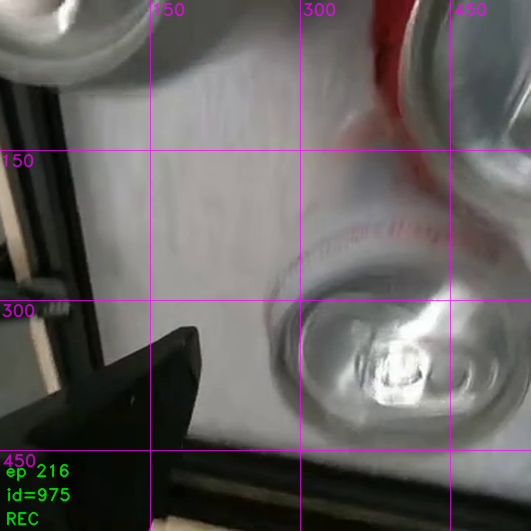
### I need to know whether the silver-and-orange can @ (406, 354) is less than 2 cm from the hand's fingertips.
yes

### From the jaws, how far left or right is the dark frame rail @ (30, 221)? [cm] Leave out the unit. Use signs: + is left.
+15.8

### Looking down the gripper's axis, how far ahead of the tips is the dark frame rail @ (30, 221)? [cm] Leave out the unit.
13.1

